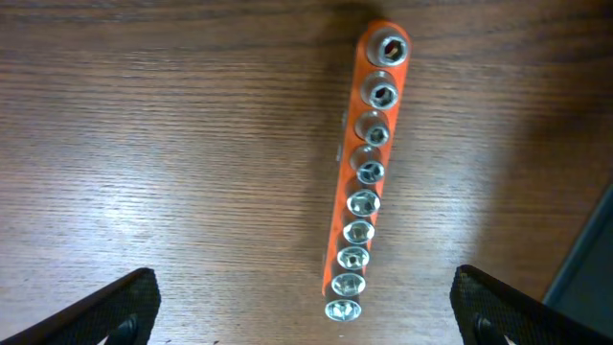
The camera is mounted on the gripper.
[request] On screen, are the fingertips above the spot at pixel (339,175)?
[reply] No.
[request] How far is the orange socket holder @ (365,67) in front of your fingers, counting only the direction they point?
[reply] Still 3.0 cm.
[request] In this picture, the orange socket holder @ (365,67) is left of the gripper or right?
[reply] My answer: right.
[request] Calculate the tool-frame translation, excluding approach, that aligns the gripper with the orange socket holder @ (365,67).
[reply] You'd move 1.9 cm to the right and 5.9 cm up.
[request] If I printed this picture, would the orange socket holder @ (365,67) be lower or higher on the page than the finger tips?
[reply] The orange socket holder @ (365,67) is higher in the picture.
